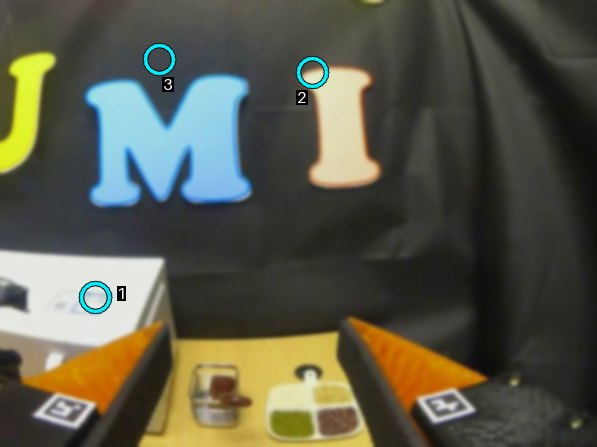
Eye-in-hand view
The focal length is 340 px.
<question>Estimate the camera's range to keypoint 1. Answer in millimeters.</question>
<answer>401</answer>
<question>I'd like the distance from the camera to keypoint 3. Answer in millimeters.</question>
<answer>566</answer>
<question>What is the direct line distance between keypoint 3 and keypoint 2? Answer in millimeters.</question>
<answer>339</answer>
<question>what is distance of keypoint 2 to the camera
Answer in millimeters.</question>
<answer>654</answer>
